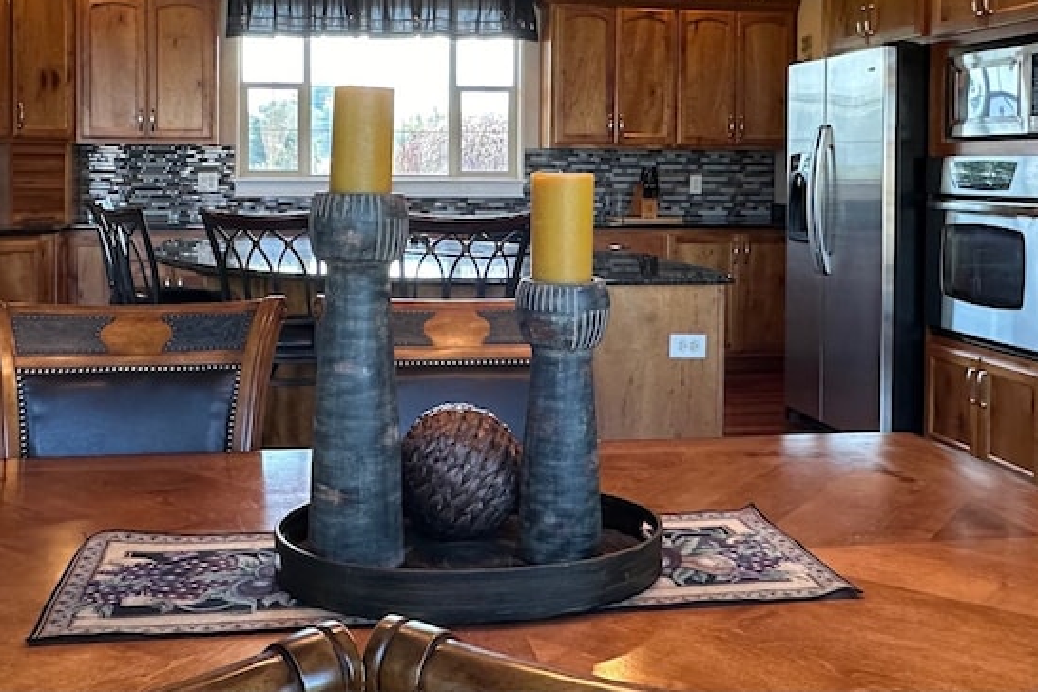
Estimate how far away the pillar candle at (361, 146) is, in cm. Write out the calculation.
Edges: (363, 86), (360, 193)
Real size ≈ 9.4 cm
Size in pixels = √((363 - 360)² + (193 - 86)²) = 107 px
Focal length ≈ 1240 px
Depth = focal length × real size / size in pixels = 1240 × 9.4 / 107 = 108.9 cm
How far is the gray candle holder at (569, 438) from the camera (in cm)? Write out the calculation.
Edges: (563, 284), (563, 562)
Real size ≈ 24.6 cm
Size in pixels = 562 - 284 = 278 px
Depth = focal length × real size / size in pixels = 1240 × 24.6 / 278 = 109.7 cm
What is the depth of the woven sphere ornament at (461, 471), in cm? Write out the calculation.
Edges: (460, 402), (460, 539)
Real size ≈ 12.7 cm
Size in pixels = 539 - 402 = 137 px
Depth = focal length × real size / size in pixels = 1240 × 12.7 / 137 = 114.9 cm
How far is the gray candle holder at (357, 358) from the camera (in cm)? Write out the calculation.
Edges: (360, 193), (355, 563)
Real size ≈ 32.2 cm
Size in pixels = √((360 - 355)² + (563 - 193)²) = 370 px
Depth = focal length × real size / size in pixels = 1240 × 32.2 / 370 = 107.9 cm
